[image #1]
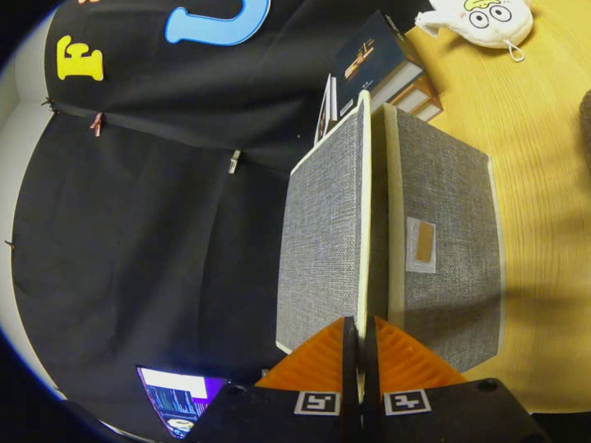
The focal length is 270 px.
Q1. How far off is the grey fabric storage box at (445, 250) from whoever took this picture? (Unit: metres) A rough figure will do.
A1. 0.18 m

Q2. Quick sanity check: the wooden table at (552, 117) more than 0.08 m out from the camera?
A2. Yep

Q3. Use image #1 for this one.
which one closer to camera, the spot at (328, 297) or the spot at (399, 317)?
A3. The spot at (399, 317)

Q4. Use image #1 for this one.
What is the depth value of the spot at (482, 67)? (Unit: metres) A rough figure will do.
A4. 0.27 m

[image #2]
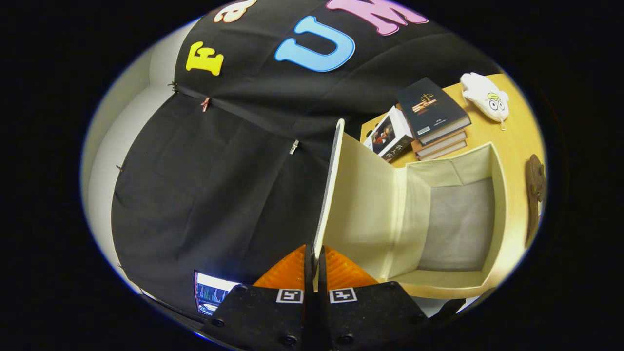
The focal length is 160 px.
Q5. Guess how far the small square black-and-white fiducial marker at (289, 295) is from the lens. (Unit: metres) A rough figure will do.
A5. 0.06 m

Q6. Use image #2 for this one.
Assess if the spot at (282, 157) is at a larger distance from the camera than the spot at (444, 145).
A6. Yep

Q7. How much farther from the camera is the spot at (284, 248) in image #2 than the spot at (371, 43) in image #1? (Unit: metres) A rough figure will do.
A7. 0.52 m

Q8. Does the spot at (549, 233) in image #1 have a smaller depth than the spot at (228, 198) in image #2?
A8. Yep

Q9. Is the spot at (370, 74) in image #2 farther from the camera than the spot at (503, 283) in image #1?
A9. Yep

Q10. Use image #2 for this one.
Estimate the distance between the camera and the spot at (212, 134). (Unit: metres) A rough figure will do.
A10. 0.75 m

